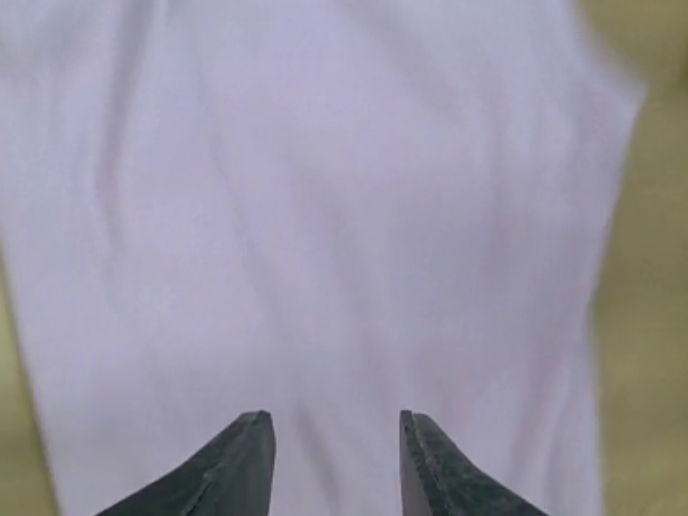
L/R offset to the fabric at (305, 157) from the tips? Use a full sentence. -> The side-to-side move that centers the gripper on the fabric at (305, 157) is 0.019 metres to the left.
How far must the end effector move forward until its tips are level with the fabric at (305, 157)? Use a full sentence. -> In the gripper's forward direction, the gap from the tips to the fabric at (305, 157) measures 0.183 metres.
